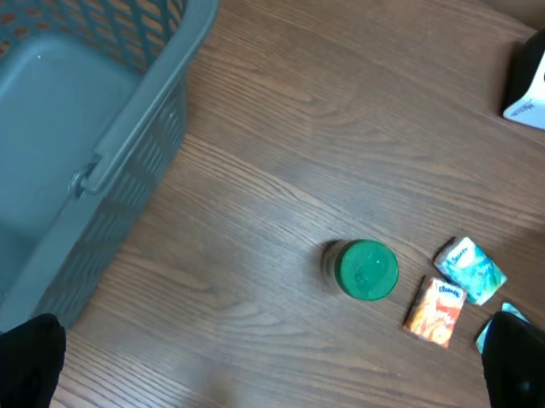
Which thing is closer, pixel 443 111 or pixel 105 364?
pixel 105 364

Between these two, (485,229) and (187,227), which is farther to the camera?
(485,229)

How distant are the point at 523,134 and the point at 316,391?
1.499ft

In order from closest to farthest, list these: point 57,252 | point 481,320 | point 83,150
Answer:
1. point 57,252
2. point 83,150
3. point 481,320

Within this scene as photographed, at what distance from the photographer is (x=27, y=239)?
440mm

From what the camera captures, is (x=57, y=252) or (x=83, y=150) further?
(x=83, y=150)

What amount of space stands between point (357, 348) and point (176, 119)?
0.354 meters

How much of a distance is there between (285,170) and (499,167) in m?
0.301

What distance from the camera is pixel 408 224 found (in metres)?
0.497

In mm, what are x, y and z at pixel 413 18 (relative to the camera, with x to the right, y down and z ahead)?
(203, -267, 533)

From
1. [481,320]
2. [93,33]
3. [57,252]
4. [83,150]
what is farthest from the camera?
[481,320]

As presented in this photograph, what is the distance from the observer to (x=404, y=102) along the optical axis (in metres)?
0.517

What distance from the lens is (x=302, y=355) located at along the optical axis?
0.464 meters

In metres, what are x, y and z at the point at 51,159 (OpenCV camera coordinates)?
(-0.278, -0.057, 0.455)

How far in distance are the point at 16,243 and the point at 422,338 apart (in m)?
0.512

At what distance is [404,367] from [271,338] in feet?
0.579

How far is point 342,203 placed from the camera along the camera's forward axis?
491mm

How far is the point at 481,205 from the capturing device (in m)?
0.511

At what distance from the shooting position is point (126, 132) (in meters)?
0.220

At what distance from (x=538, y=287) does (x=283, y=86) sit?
0.442 m

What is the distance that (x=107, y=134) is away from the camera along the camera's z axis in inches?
8.51

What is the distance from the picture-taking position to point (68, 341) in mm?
436

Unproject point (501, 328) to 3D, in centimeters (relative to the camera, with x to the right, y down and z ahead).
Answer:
(5.7, 3.1, 9.3)
